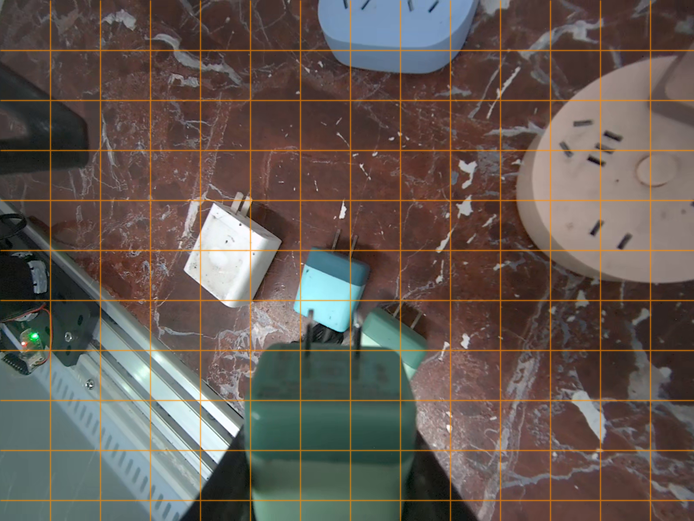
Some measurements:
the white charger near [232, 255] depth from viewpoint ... 20.8 cm
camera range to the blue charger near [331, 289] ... 19.3 cm
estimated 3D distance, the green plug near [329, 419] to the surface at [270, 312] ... 17.9 cm
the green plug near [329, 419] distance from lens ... 6.5 cm
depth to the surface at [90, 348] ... 28.6 cm
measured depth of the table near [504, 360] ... 19.3 cm
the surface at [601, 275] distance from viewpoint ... 16.4 cm
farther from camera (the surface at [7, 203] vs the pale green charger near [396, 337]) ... The surface at [7, 203]
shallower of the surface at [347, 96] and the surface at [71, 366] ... The surface at [347, 96]
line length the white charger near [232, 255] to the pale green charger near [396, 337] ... 12.6 cm
